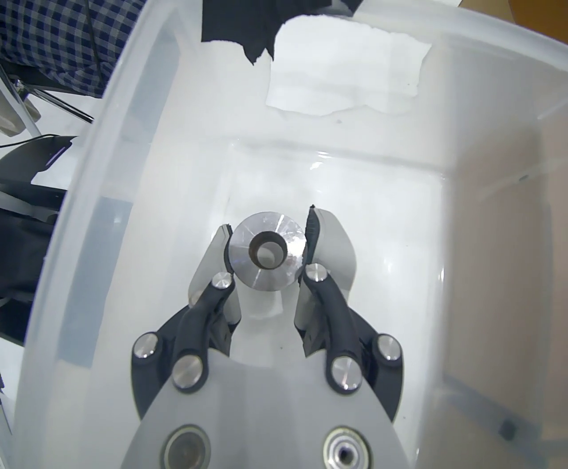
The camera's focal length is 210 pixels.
Please tell me how long the torn white label at <347, 70> is. (Unit: millimeters)
About 71 millimeters.

How far is the torn white label at <347, 70> from me, looking through this camera in millimeters?
Roughly 98 millimeters from the viewpoint.

